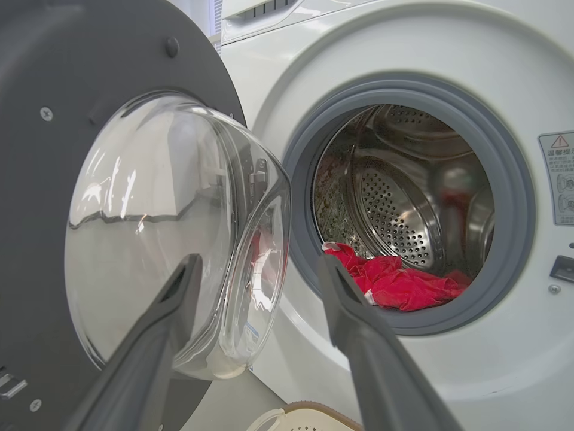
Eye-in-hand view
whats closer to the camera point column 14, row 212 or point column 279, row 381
Point column 14, row 212.
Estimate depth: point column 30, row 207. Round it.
6 inches.
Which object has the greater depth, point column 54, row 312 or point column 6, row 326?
Point column 54, row 312.
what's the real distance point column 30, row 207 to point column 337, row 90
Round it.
14 inches.
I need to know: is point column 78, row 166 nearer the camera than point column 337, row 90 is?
Yes.
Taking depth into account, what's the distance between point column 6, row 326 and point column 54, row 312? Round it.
1 inch.
